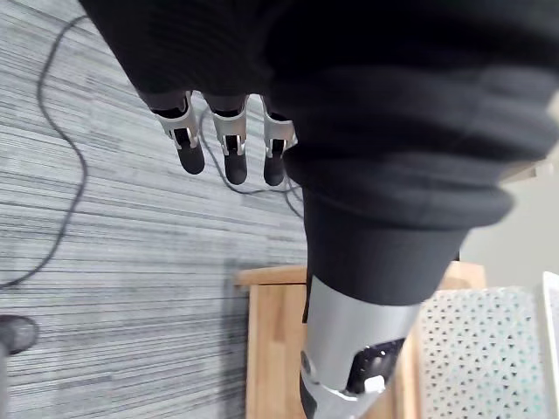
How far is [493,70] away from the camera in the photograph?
0.145 feet

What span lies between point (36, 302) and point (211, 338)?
1.215 ft

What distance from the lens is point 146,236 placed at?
62.3 cm

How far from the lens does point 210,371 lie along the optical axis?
26.35 inches

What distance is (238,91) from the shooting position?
0.259ft

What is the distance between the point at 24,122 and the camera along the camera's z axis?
51.7 cm

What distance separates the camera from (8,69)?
512 mm

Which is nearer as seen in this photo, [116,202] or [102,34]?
[102,34]

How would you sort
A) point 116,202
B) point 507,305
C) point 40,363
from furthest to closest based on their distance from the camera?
point 116,202 → point 40,363 → point 507,305

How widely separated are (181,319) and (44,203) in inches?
14.71

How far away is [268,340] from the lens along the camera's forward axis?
59.7 centimetres

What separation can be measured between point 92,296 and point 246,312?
37.7cm

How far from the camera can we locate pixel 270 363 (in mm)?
581

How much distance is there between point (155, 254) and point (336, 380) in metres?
0.635

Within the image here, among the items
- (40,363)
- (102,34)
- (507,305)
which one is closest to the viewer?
(102,34)

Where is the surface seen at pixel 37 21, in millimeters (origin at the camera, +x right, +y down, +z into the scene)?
(-539, -425, 555)

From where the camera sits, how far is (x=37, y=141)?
526mm

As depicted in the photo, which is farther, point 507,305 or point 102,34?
point 507,305

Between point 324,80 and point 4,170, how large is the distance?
27.34 inches

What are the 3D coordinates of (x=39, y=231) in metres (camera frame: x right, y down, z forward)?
(-0.476, 0.028, 0.505)

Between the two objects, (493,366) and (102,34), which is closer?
(102,34)

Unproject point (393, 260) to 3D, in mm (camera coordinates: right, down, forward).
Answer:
(27, 11, 66)

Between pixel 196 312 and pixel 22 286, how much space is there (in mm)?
341
